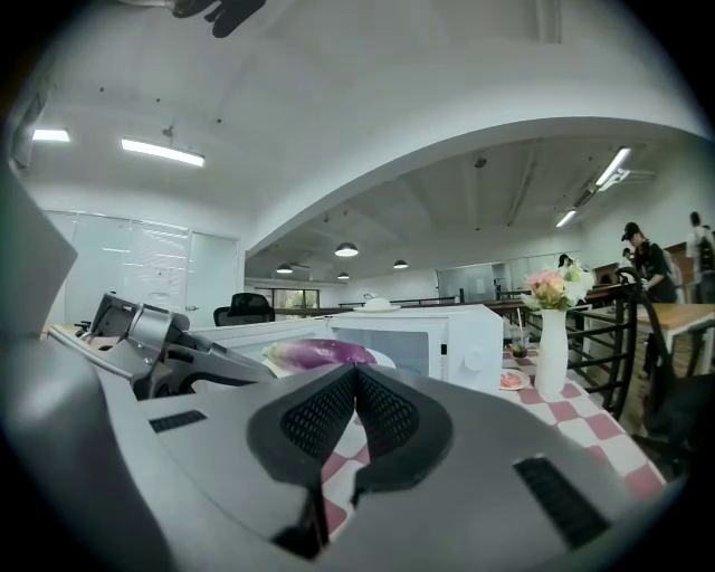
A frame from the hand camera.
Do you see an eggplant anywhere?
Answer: yes
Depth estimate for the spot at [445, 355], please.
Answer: approx. 31 centimetres
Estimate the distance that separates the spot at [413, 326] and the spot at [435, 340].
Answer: approx. 5 centimetres
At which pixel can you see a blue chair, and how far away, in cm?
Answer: I can't spot any blue chair.
